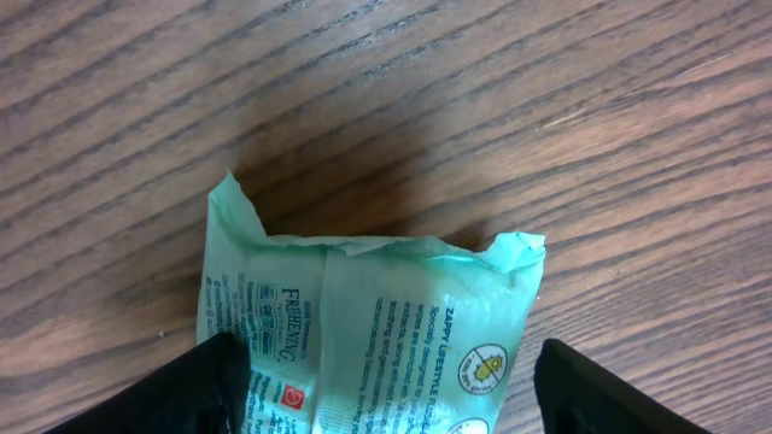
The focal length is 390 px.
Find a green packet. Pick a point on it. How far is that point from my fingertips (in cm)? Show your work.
Where the fingertips would meet: pixel (383, 356), depth ~ 9.5 cm
Green packet: pixel (376, 320), depth ~ 8.5 cm
Forward = object depth - fingertip depth = 8.5 - 9.5 = -1.0 cm
Right of the fingertips ~ -0.1 cm
Down from the fingertips ~ -1.2 cm
Total distance = sqrt(forward**2 + right**2 + down**2) = sqrt((-1.0)**2 + (-0.1)**2 + (-1.2)**2) = 1.6 cm
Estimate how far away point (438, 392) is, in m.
0.089
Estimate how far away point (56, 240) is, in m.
0.097
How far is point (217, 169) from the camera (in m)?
0.098
